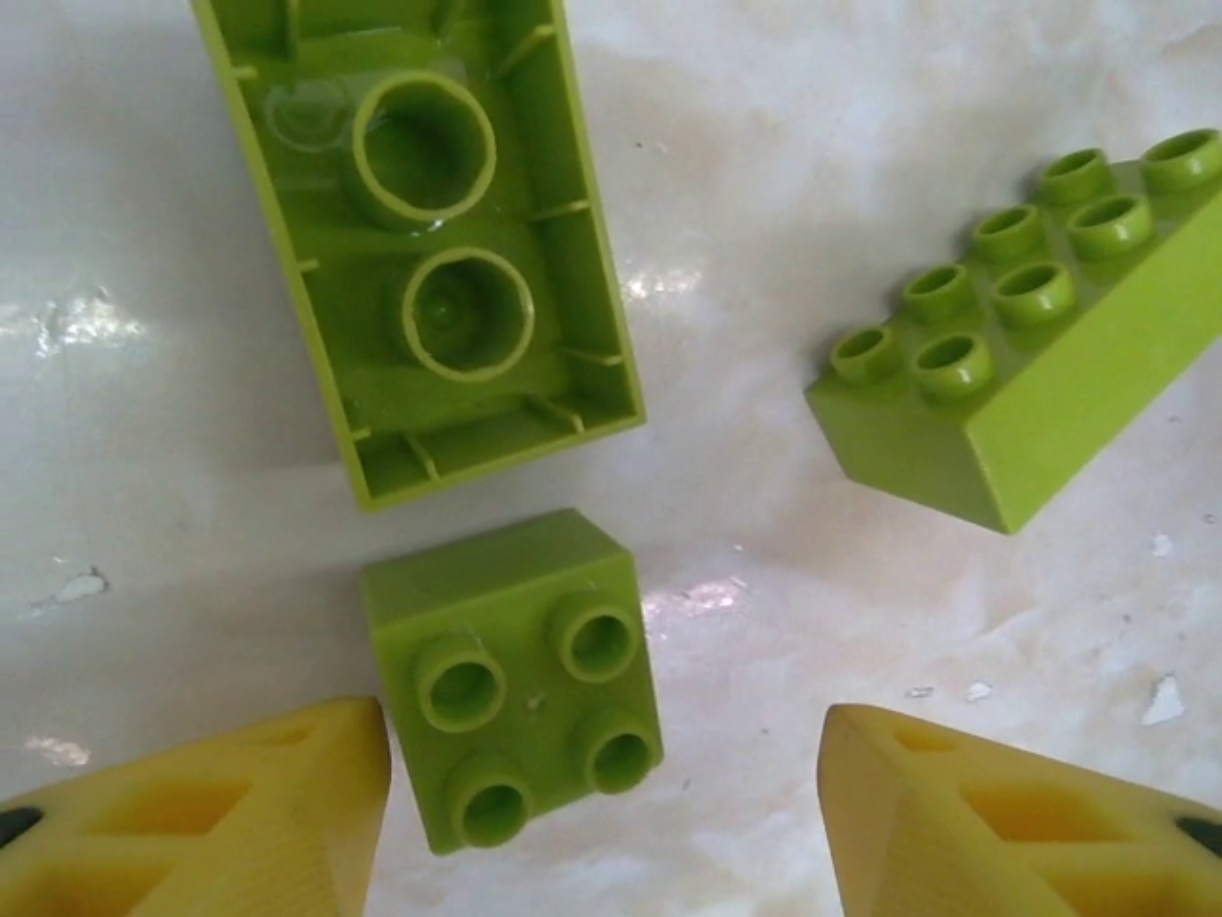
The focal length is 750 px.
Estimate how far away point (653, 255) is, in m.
0.10
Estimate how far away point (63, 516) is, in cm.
8.4
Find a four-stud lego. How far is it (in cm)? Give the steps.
Pixel: (512, 677)
Edge pixels: (482, 534), (561, 806)
Size in pixels = √((561 - 482)² + (806 - 534)²) = 283 px
Actual size ≈ 3.5 cm
Distance from the camera = focal length × actual size / size in pixels = 750 × 3.5 / 283 = 9.3 cm
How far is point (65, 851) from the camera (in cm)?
5.9
